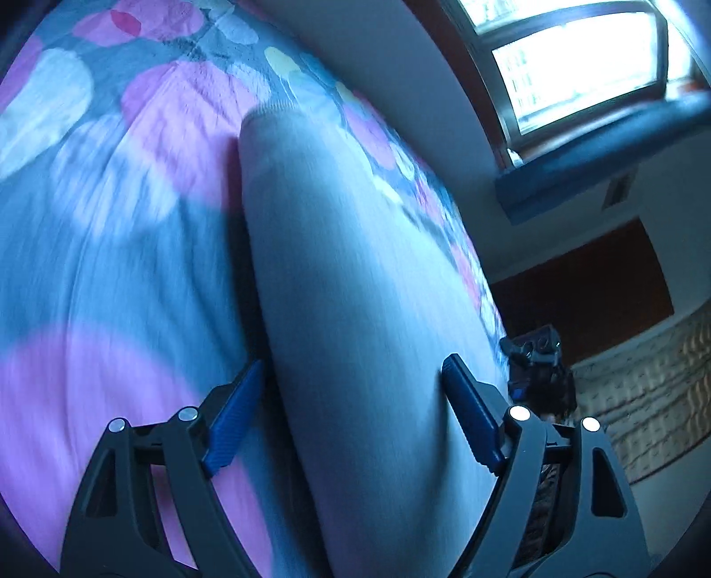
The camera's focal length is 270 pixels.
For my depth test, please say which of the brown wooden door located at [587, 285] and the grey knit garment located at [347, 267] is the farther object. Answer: brown wooden door
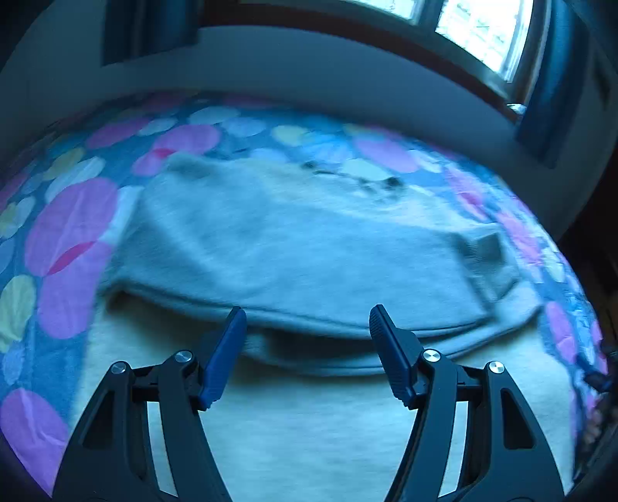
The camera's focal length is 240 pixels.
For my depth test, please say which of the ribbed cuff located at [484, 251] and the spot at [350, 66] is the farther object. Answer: spot at [350, 66]
